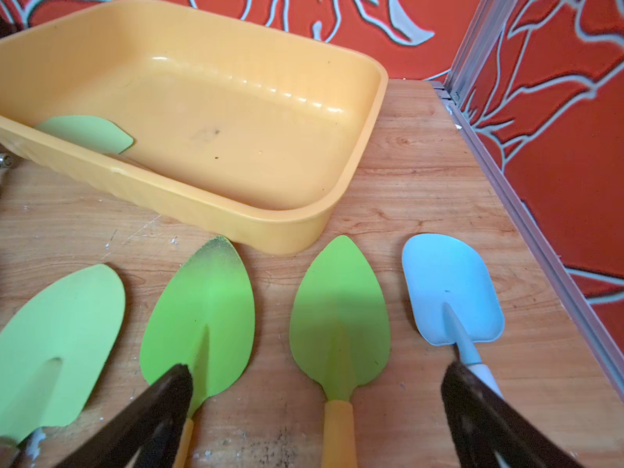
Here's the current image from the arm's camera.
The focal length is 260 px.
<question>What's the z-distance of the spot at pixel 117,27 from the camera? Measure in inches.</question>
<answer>12.8</answer>
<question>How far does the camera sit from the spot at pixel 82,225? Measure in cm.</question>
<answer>22.6</answer>
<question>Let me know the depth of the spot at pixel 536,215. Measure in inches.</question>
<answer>12.0</answer>
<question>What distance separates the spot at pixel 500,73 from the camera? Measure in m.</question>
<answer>0.356</answer>
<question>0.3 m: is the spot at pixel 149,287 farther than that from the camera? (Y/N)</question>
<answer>N</answer>
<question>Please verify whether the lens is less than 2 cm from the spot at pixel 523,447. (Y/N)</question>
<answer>N</answer>
